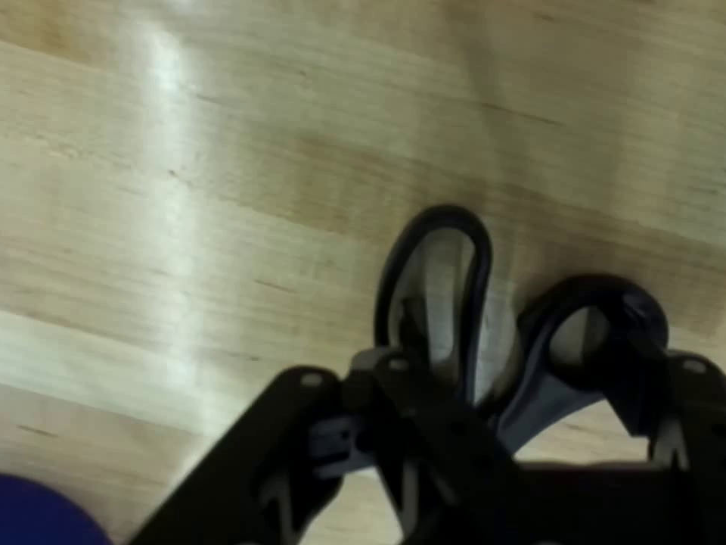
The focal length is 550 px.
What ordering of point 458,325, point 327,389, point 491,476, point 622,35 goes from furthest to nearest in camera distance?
1. point 458,325
2. point 622,35
3. point 327,389
4. point 491,476

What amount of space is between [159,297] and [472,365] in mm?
96

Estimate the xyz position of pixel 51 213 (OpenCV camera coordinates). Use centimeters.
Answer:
(-8.9, -1.7, 16.8)

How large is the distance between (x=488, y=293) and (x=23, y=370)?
14.8 cm

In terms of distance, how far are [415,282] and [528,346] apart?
3.8cm

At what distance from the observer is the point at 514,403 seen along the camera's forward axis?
0.162m

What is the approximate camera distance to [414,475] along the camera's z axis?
101 millimetres

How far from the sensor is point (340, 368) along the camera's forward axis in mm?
173

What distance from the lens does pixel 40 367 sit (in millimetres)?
185

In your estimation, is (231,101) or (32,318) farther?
(32,318)

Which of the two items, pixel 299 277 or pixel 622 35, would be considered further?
pixel 299 277

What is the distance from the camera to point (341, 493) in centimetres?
18.9

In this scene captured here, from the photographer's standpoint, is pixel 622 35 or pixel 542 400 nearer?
pixel 622 35

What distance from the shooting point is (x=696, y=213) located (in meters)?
0.146

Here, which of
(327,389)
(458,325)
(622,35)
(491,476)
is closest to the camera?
(491,476)

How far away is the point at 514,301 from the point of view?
0.160 metres

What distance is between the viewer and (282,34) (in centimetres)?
14.5

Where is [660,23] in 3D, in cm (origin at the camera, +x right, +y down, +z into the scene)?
(7.5, -6.2, 13.4)

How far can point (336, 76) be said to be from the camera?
0.480ft

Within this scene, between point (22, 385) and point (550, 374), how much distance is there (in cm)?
16.6

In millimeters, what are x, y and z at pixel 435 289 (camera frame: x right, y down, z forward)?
(21, 5, 161)

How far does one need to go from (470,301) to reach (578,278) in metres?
0.032

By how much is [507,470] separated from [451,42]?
10.6cm
